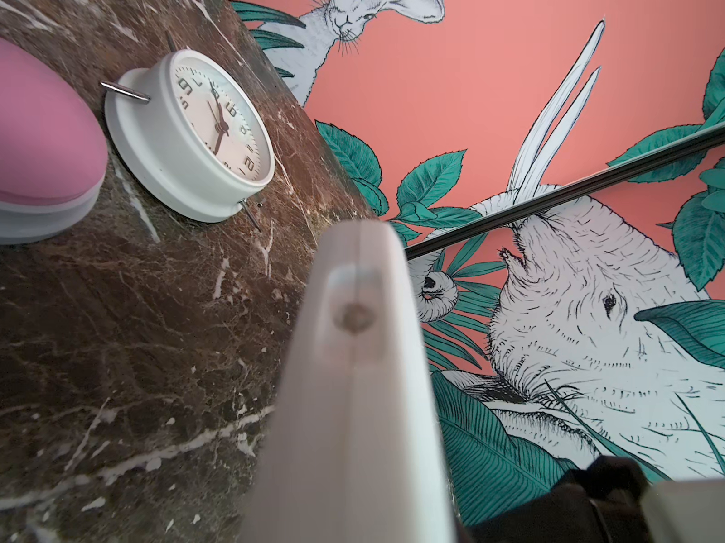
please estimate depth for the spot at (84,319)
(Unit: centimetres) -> 15.9 cm
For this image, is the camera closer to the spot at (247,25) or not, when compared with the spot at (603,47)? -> yep
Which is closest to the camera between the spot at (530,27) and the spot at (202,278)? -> the spot at (202,278)
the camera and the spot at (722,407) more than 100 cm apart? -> nope
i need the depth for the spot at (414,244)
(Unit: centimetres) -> 103.8 cm
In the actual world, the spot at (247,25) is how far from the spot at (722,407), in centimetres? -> 109.0 cm
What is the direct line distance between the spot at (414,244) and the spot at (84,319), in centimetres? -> 94.2 cm
